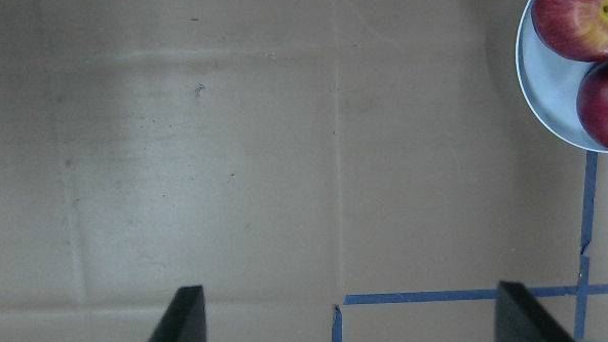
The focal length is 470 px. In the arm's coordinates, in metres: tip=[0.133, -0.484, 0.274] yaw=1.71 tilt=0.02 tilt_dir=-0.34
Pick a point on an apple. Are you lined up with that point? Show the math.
Apple: at (584, 9)
Going straight down, the gripper lands at: (329, 153)
Error right in the image ≈ 0.186 m
Error up in the image ≈ 0.116 m
Image right, in the arm's axes = (cos(yaw), sin(yaw)) = (cos(1.71), sin(1.71)) = (-0.139, 0.990)
Image up, in the arm's axes = (-sin(yaw), cos(yaw)) = (-0.990, -0.139)
Move = error right × image right + error up × image up = 0.186 × (-0.139, 0.990) + 0.116 × (-0.990, -0.139) = (-0.141, 0.168) m
Target = tip + move = (0.133, -0.484) + (-0.141, 0.168) = (-0.008, -0.316) m
Distance to move = √((-0.141)² + 0.168²) = 0.219 m
Lined up (within 0.02 m)? 0.219 ≥ 0.02, so no
